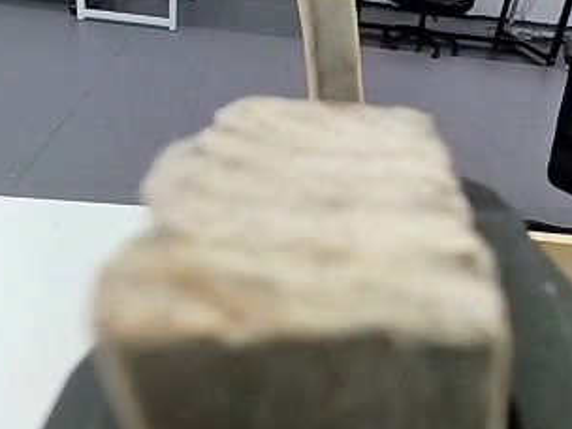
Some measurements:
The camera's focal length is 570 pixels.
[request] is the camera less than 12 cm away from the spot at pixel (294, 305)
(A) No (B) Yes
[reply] (B)
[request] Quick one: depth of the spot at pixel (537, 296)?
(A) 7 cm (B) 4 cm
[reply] (A)
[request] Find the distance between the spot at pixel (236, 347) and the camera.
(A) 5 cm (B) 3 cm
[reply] (A)
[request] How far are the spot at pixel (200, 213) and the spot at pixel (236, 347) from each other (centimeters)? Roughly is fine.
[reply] 2 cm
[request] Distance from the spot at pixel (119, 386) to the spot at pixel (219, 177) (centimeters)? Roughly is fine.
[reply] 3 cm
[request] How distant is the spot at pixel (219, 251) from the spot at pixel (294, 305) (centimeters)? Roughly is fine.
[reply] 1 cm
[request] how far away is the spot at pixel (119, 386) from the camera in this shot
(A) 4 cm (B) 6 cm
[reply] (B)
